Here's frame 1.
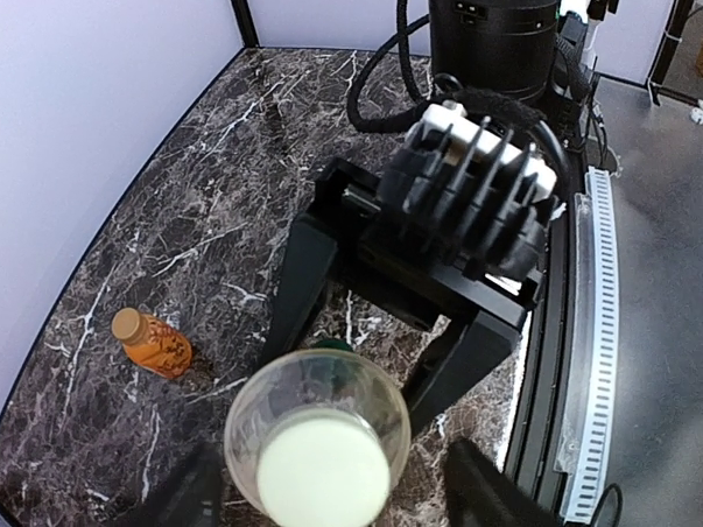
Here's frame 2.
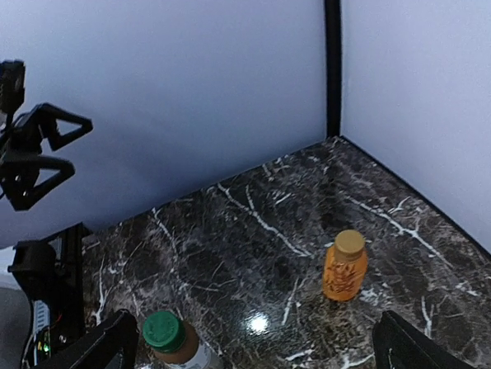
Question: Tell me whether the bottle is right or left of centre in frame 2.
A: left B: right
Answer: B

